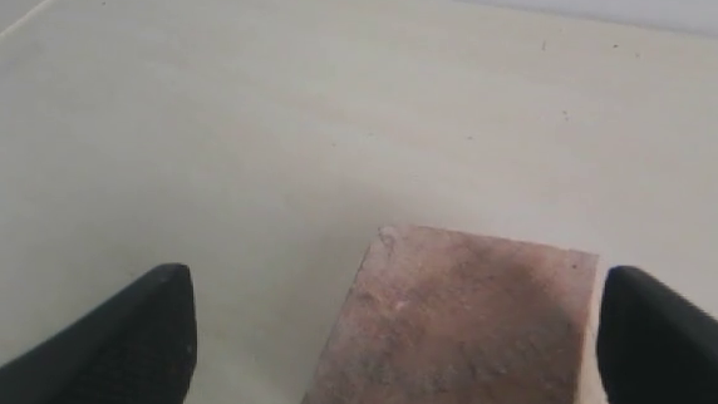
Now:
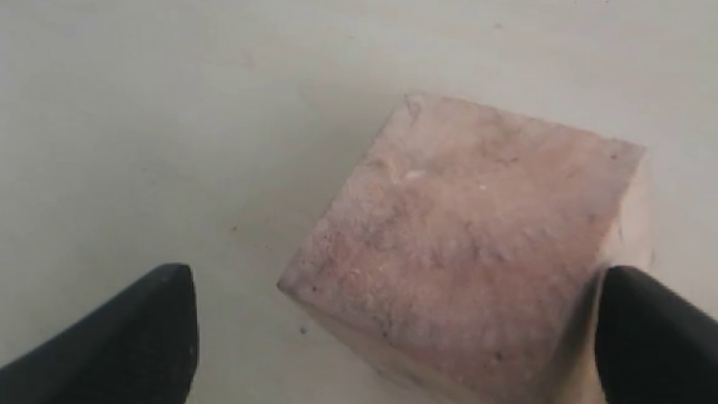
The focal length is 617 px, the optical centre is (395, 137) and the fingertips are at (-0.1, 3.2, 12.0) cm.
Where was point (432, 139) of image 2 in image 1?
[411, 268]
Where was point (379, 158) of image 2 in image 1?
[366, 292]
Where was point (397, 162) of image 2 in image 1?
[383, 294]
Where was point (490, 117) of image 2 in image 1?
[460, 241]
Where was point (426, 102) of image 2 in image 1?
[398, 233]
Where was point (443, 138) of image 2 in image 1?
[421, 266]
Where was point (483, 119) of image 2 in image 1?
[455, 244]
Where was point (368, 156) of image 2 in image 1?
[355, 291]
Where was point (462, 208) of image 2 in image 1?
[453, 331]
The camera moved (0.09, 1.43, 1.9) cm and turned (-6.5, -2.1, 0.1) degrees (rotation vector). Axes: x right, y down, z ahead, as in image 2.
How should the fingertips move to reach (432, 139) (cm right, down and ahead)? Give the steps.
In image 1: (411, 268)
Lens distortion: small
Corrected for the turn = (411, 268) rotated by (6.5, 2.1, -0.1) degrees = (433, 196)
Parallax in y = 196 - 139 = 57 px
Pixels from centre = 196 - 137 = 59 px
Depth = (focal length * move down - pixels from centre * move ahead) / parallax = (617 * 1.43 - 59 * 1.9) / 57 = (882.31 - 112.1) / 57 = 770.21 / 57 = 13.5 cm
Right of the camera = (x - centre x) * depth / focal length = (432 - 395) * 13.5 / 617 = 0.8 cm
Down from the camera = (y - centre y) * depth / focal length = (139 - 137) * 13.5 / 617 = 0.0 cm
Offset = (right, down, depth) - fingertips = (0.8, 0.0, 13.5) - (-0.1, 3.2, 12.0) = (0.9, -3.2, 1.5) cm
Between the fingers? no
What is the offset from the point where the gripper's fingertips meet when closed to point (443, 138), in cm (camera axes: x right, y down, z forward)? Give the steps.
In image 1: (421, 266)
Lens distortion: small
Corrected for the turn = (421, 266) rotated by (6.5, 2.1, -0.1) degrees = (443, 194)
Parallax in y = 194 - 138 = 56 px
Pixels from centre = 194 - 137 = 57 px
Depth = (focal length * move down - pixels from centre * move ahead) / parallax = (617 * 1.43 - 57 * 1.9) / 56 = (882.31 - 108.3) / 56 = 774.01 / 56 = 13.8 cm
Right of the camera = (x - centre x) * depth / focal length = (443 - 395) * 13.8 / 617 = 1.1 cm
Down from the camera = (y - centre y) * depth / focal length = (138 - 137) * 13.8 / 617 = 0.0 cm
Offset = (right, down, depth) - fingertips = (1.1, 0.0, 13.8) - (-0.1, 3.2, 12.0) = (1.2, -3.2, 1.8) cm
Between the fingers? no
